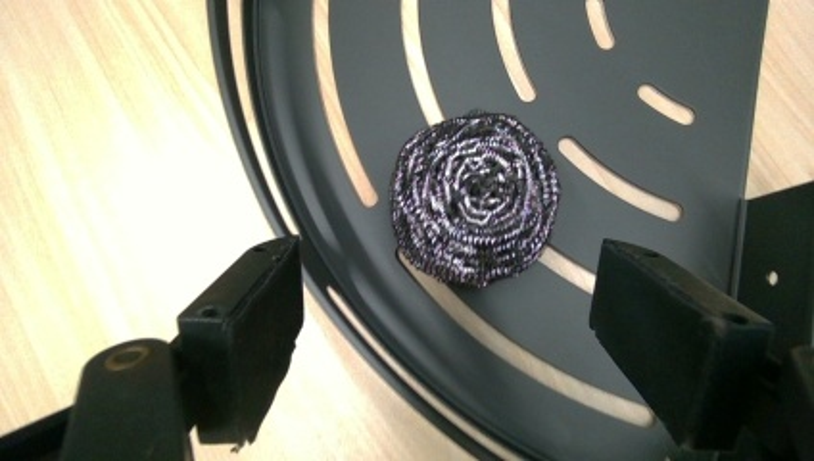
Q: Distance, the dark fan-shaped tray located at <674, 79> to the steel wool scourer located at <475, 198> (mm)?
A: 113mm
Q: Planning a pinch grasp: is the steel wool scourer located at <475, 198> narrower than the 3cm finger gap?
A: no
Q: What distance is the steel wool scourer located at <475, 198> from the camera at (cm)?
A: 13.4cm
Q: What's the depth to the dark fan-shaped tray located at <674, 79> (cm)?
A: 17.4cm
